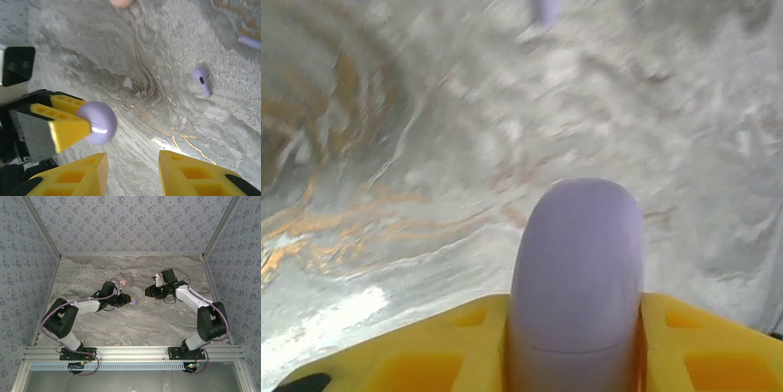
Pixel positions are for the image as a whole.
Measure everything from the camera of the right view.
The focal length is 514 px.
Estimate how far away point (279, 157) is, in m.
0.121
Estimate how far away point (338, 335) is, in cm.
13.6
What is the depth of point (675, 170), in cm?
29.8
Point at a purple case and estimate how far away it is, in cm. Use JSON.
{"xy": [576, 255], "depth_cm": 7.7}
